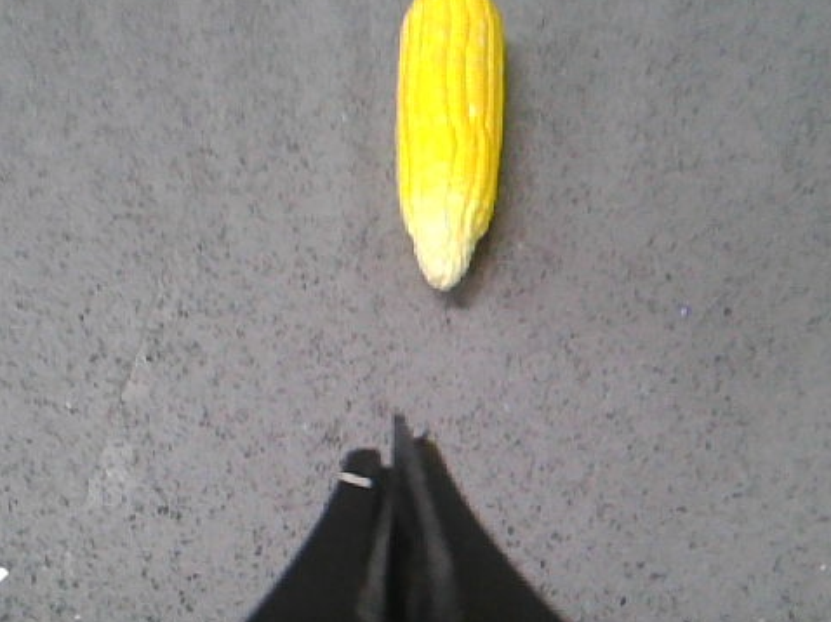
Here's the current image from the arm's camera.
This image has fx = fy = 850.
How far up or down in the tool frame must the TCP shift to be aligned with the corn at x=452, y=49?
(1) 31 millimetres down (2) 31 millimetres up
(2)
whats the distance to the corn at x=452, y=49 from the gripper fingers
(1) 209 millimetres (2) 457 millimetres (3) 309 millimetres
(3)
